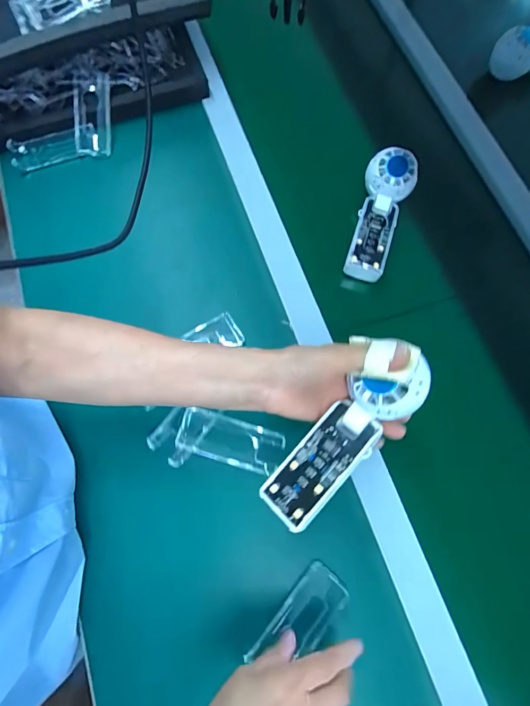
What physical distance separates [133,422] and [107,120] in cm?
41.6

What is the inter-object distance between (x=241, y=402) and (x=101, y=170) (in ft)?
1.41

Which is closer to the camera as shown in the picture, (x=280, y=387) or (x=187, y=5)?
(x=280, y=387)

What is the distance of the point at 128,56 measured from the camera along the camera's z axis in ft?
1.74

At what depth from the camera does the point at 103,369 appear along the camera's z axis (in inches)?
10.82

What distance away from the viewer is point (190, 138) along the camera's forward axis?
19.91 inches

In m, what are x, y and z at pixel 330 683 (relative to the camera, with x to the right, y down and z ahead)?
(0.050, 0.256, 0.279)

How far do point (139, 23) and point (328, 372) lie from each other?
53.8cm

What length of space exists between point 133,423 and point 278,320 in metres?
0.20

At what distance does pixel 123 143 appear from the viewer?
51.9cm

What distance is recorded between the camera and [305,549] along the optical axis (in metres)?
0.38

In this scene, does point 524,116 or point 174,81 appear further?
point 524,116

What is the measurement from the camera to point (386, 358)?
0.850ft

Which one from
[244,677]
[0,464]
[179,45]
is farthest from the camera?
[179,45]

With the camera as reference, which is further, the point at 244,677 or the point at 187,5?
the point at 187,5

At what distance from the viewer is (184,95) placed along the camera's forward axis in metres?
0.52

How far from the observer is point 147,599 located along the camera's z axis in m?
0.37

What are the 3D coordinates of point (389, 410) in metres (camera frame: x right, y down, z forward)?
(0.096, 0.044, 0.277)

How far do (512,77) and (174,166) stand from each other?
535 mm

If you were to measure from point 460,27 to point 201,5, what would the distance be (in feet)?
1.89

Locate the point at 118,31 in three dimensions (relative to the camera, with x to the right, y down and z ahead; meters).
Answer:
(-0.197, -0.434, 0.486)

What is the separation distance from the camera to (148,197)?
51.1 centimetres

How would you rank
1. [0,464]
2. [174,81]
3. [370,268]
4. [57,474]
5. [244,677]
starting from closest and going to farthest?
[0,464] < [244,677] < [57,474] < [370,268] < [174,81]
